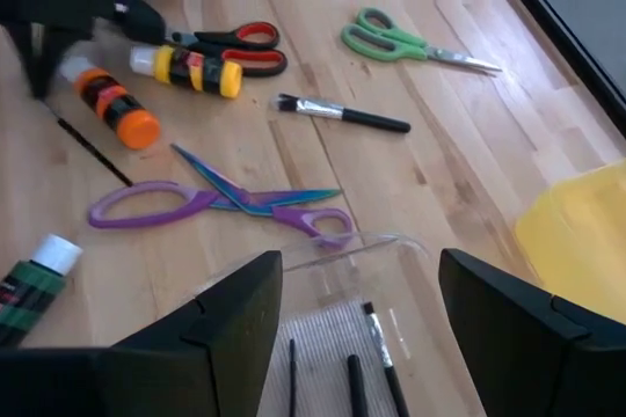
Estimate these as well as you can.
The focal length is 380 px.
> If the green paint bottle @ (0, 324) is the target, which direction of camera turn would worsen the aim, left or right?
right
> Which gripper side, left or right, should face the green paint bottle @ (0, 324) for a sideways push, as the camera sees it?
left
